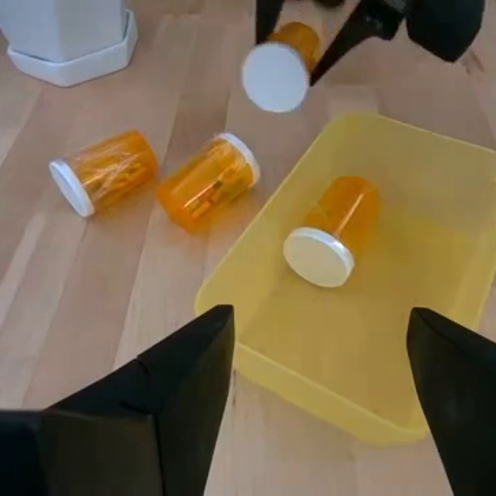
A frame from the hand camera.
Prompt: Quick one: is the white cap at 320,256 under 64 mm wide? Write 1 for yes and 0 for no.
Response: 1

Prompt: Please compute the straight-line distance between the white cap at 320,256 and the yellow bin at 320,336. Report lengths in millimeters. Reply in plain English.
Response: Around 50 mm.

Prompt: From where this photo was taken, how far away is the white cap at 320,256, in millimeters? Reply in plain English.
Response: Looks like 277 mm.

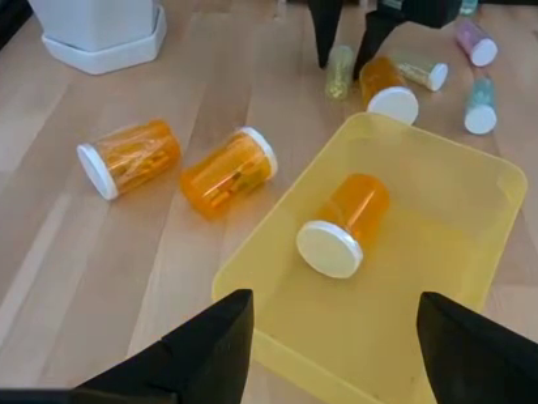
Prompt: Please compute the straight-line distance between the white cap at 328,247 and the yellow bin at 337,341. Report lengths in millimeters. Reply in plain English.
Response: Around 61 mm.

Prompt: From where this photo was taken, how far away is the yellow bin at 337,341, in millimeters? Reply in plain English.
Response: Looks like 271 mm.

